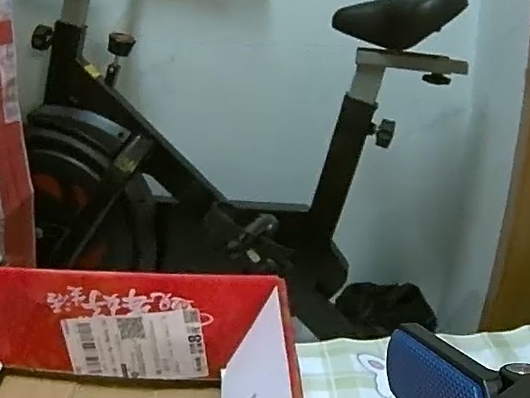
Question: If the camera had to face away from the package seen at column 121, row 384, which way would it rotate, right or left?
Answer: Right

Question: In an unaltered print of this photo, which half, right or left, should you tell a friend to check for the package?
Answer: Left

